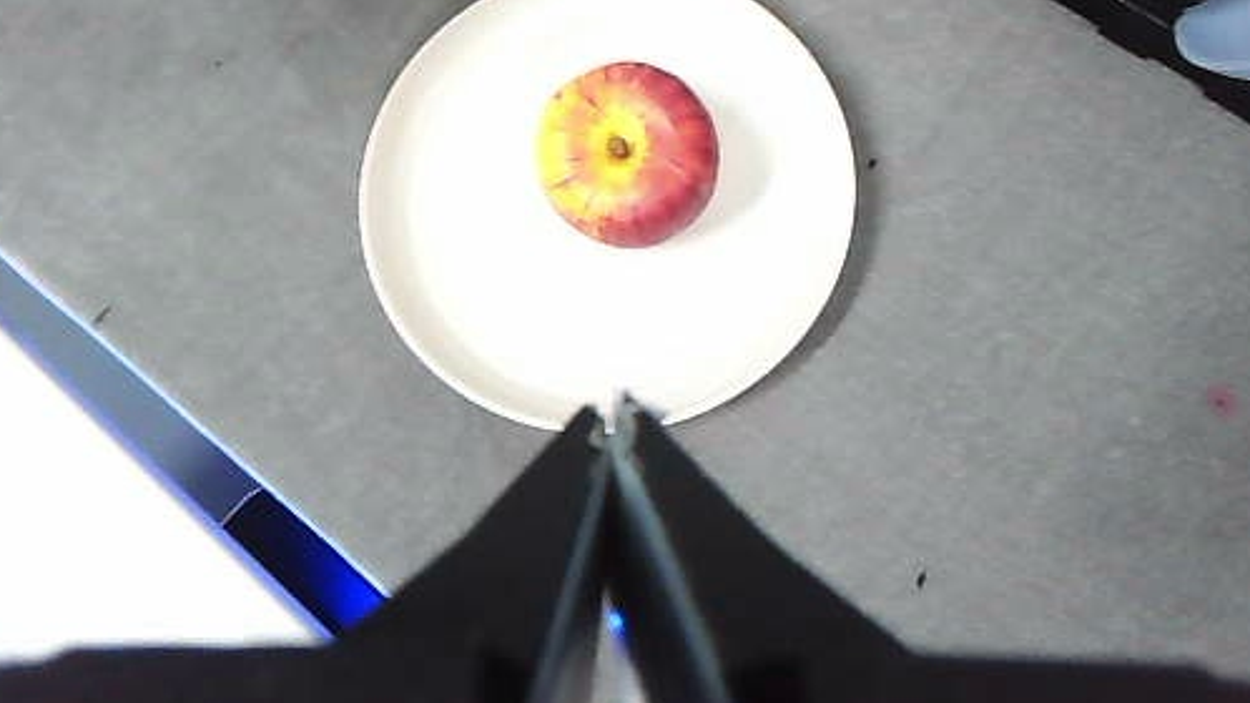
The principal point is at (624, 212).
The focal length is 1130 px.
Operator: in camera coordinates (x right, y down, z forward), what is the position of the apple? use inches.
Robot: (0.0, -1.2, 16.7)
